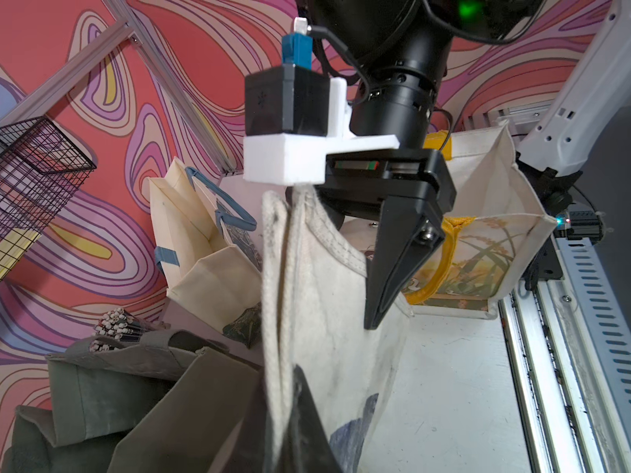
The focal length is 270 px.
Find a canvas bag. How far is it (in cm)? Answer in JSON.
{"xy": [499, 242], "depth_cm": 29.7}
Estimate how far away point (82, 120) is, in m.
0.57
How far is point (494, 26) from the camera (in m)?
0.17
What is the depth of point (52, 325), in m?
0.51
